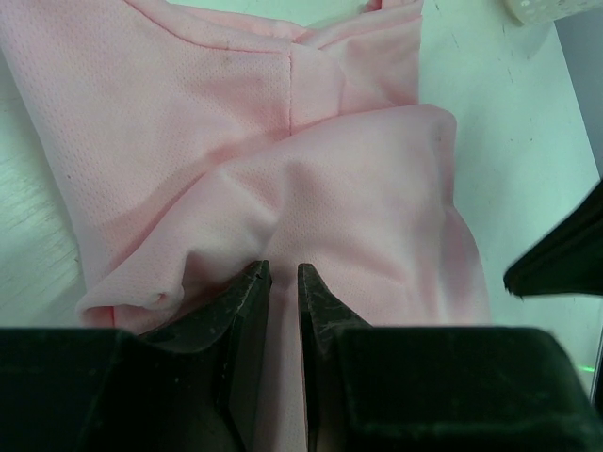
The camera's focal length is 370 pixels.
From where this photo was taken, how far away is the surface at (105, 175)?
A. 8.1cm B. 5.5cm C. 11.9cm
C.
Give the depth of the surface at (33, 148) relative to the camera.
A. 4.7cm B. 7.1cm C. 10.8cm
C.
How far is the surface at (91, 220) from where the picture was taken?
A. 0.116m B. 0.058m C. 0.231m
A.
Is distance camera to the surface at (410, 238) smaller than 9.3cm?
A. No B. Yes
A.
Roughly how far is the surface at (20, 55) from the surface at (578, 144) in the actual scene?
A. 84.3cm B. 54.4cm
B.
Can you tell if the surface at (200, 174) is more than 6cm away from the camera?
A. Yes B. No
A.
